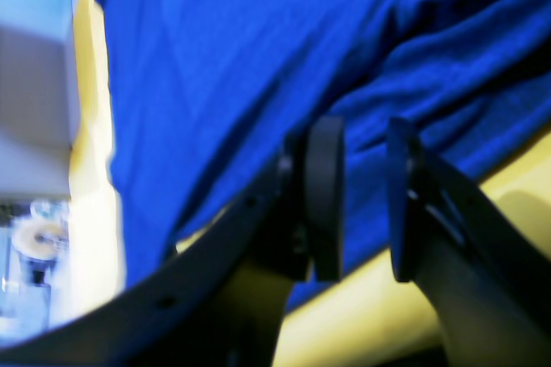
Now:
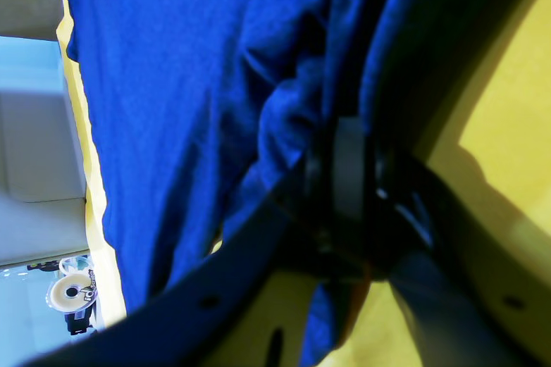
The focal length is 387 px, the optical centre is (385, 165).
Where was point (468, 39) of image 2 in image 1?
out of view
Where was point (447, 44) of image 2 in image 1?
out of view
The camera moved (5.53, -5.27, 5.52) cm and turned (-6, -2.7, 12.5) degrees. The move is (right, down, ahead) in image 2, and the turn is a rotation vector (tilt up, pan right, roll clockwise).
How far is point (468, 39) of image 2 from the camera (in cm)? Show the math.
In image 1: out of view, so can't triangulate
Estimated depth ≈ 9.6 cm
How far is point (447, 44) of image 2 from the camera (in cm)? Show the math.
In image 1: out of view, so can't triangulate
Estimated depth ≈ 9.8 cm
